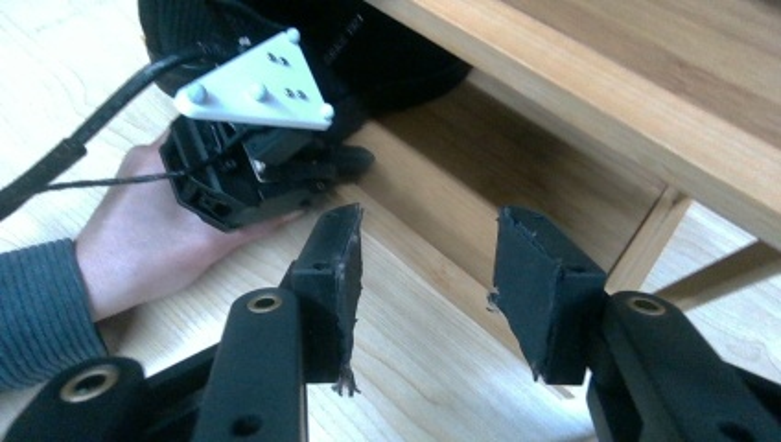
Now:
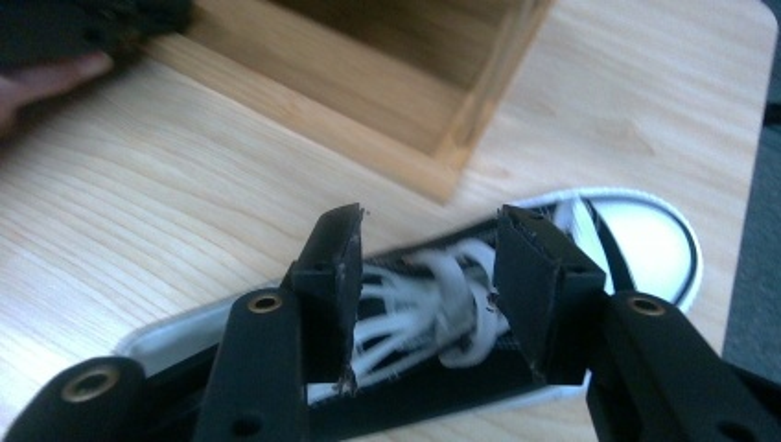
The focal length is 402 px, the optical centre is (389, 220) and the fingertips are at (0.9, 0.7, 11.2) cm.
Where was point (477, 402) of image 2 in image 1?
out of view
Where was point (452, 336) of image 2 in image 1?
out of view
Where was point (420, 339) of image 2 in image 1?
out of view
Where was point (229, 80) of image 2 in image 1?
[391, 235]
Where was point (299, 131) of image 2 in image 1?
[445, 296]
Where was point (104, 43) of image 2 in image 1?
[310, 205]
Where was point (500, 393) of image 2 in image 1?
out of view
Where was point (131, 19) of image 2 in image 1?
[330, 182]
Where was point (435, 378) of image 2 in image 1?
out of view
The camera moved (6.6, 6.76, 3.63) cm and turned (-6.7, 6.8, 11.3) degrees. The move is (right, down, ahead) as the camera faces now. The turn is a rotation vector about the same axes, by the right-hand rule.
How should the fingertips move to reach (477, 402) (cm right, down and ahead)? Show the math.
Match in image 1: out of view, so can't triangulate
Depth by eye ≈ 16.9 cm
Right of the camera = (x − centre x) × depth / focal length = (477 − 389) × 16.9 / 402 = 3.7 cm
Down from the camera = (y − centre y) × depth / focal length = (402 − 220) × 16.9 / 402 = 7.7 cm
Offset = (right, down, depth) − fingertips = (3.7, 7.7, 16.9) − (0.9, 0.7, 11.2) = (2.8, 7.0, 5.7) cm
Between the fingers? no
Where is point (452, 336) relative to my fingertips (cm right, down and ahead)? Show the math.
Match in image 1: out of view, so can't triangulate
Depth by eye ≈ 17.0 cm
Right of the camera = (x − centre x) × depth / focal length = (452 − 389) × 17.0 / 402 = 2.7 cm
Down from the camera = (y − centre y) × depth / focal length = (336 − 220) × 17.0 / 402 = 4.9 cm
Offset = (right, down, depth) − fingertips = (2.7, 4.9, 17.0) − (0.9, 0.7, 11.2) = (1.8, 4.2, 5.8) cm
Between the fingers? no
